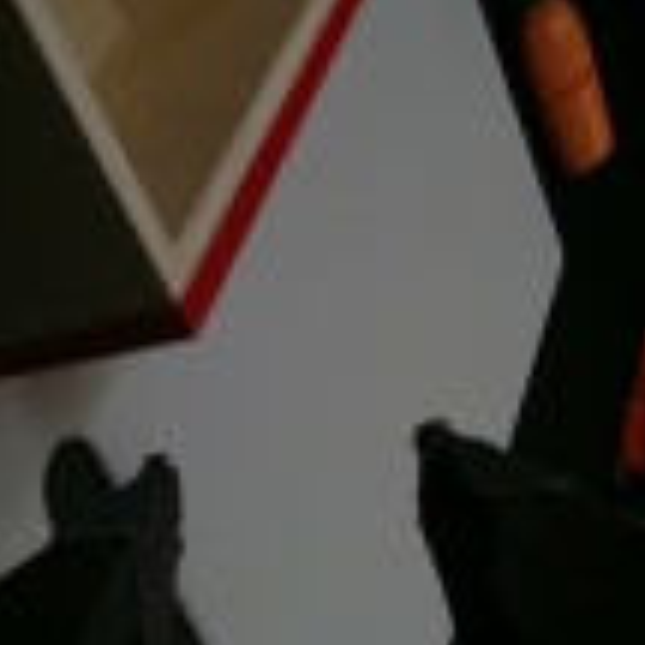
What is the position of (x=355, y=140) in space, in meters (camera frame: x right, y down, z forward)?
(0.013, -0.055, 0.379)

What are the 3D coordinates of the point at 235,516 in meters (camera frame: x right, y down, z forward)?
(-0.028, 0.047, 0.302)

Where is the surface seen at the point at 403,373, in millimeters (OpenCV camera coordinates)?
(33, 16, 387)

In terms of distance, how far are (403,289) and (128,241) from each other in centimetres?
24.1

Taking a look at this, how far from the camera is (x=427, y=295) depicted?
1.337 feet

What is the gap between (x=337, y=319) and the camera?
0.356 meters

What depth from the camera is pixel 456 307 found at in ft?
1.391

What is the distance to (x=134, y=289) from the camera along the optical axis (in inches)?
6.60

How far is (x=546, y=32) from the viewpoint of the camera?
1.616ft

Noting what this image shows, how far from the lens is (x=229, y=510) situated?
11.79 inches

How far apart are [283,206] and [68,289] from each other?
0.554 feet

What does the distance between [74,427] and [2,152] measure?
0.336ft

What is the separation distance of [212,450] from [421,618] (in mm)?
125

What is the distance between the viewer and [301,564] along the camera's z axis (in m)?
0.324

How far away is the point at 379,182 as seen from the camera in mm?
388

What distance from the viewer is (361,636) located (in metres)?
0.346
